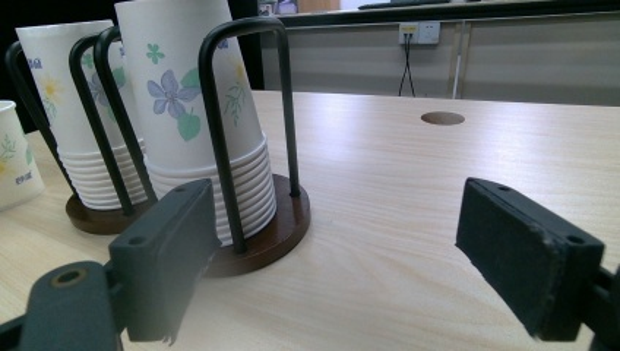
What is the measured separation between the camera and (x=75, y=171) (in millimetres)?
221

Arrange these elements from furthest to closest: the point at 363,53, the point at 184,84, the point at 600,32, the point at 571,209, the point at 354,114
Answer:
the point at 363,53 > the point at 600,32 > the point at 354,114 > the point at 571,209 > the point at 184,84

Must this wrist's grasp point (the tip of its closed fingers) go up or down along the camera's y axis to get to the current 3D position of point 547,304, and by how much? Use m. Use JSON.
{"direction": "down", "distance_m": 0.021}

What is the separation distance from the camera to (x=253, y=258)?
0.178m

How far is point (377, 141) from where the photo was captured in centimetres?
33.7

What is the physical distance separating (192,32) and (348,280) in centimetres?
14.5

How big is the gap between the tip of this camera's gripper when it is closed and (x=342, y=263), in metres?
0.085

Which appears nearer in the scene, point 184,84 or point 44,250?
point 184,84

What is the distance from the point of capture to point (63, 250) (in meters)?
0.214

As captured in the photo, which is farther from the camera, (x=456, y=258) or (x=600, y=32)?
(x=600, y=32)

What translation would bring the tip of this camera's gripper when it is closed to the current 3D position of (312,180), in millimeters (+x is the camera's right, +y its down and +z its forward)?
(-6, -2, 159)

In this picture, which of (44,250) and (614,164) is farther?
(614,164)

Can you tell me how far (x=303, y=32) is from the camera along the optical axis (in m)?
1.599

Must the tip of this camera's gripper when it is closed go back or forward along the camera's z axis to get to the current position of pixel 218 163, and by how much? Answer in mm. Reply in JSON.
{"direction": "forward", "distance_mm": 42}

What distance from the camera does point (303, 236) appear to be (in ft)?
0.672

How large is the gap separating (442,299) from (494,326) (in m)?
0.024

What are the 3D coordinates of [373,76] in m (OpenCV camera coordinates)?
(0.315, -0.482, 1.559)

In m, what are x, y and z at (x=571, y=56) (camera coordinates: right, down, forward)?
(1.003, -0.456, 1.210)

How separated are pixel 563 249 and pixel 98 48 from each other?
199 millimetres

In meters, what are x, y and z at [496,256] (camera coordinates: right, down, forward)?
(0.048, 0.021, 0.081)

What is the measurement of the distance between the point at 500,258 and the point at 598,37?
5.120 feet

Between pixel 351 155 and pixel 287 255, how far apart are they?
0.146 metres

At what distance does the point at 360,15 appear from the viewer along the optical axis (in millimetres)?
1426

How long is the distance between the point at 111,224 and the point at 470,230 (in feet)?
0.737

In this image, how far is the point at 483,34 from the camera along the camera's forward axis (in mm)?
1297

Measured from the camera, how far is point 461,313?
0.489 ft

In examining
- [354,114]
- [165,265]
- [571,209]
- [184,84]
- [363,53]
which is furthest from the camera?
[363,53]
